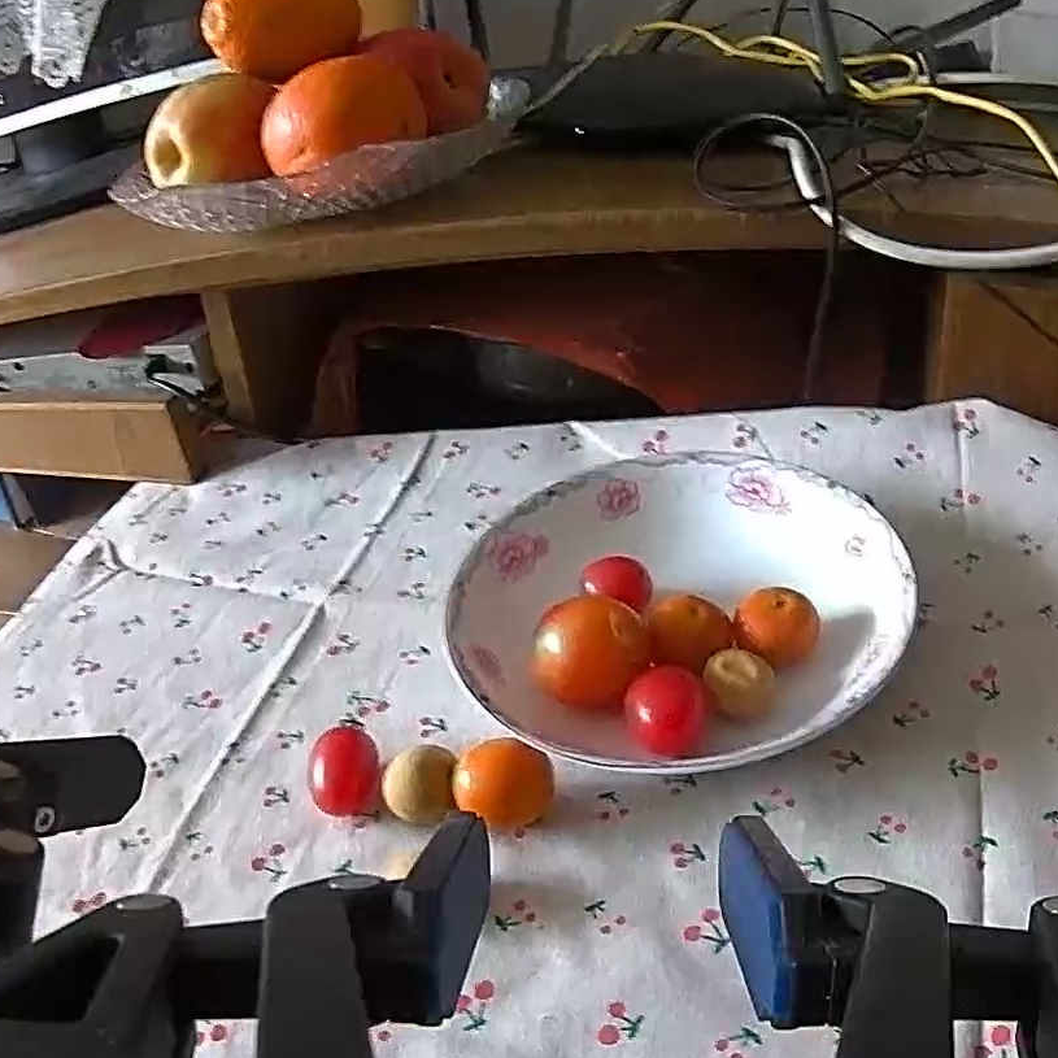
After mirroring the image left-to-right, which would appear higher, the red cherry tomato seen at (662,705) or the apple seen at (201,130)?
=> the apple
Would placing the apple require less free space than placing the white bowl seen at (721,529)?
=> yes
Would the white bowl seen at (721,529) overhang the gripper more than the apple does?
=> yes
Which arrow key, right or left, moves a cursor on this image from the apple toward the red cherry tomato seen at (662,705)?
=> right
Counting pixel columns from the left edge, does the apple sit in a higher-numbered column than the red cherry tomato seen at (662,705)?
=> no
